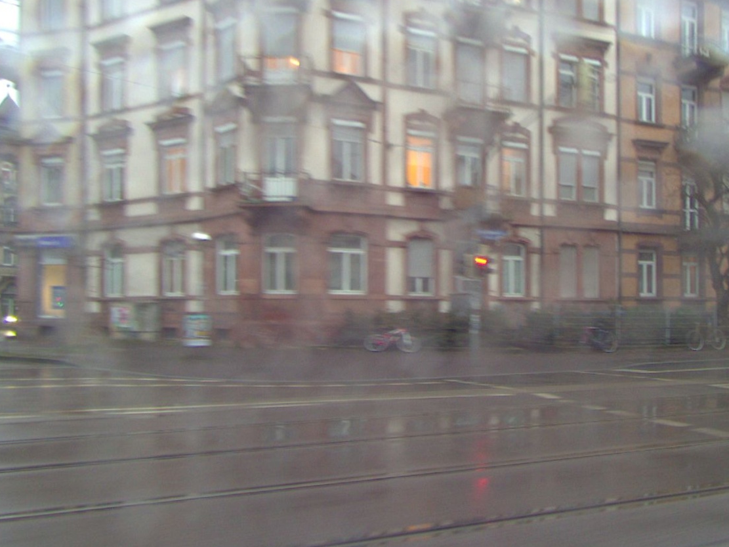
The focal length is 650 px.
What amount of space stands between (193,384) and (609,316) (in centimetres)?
1344

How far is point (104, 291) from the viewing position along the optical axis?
1059 inches

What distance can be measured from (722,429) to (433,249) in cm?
1635

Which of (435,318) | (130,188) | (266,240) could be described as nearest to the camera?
(435,318)

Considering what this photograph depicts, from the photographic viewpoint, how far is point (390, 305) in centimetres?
2309

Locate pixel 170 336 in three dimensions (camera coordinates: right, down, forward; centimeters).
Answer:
(-739, 232, 2473)

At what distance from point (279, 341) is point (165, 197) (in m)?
7.64

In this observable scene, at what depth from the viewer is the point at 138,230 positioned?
2572 centimetres

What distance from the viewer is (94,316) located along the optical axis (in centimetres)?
2681

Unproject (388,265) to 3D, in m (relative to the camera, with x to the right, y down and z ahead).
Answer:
(0.85, -0.28, 23.15)

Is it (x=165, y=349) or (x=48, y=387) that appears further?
(x=48, y=387)

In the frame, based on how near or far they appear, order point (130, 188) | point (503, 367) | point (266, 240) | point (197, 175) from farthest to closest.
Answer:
point (130, 188) > point (197, 175) > point (266, 240) > point (503, 367)

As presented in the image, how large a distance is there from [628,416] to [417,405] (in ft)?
9.75

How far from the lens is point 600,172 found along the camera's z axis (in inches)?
1050

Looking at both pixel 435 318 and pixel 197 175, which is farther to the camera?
pixel 197 175

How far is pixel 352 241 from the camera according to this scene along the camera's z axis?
22.9m

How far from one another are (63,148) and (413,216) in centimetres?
1527

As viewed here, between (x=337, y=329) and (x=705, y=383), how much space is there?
1221 centimetres

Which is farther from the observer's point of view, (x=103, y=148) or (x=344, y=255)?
(x=103, y=148)

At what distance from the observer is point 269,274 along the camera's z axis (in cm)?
2237

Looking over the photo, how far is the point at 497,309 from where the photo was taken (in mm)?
20590

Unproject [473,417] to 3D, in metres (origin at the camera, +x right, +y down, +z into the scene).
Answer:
(2.93, 3.71, 17.18)

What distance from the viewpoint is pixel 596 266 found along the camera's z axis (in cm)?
2658
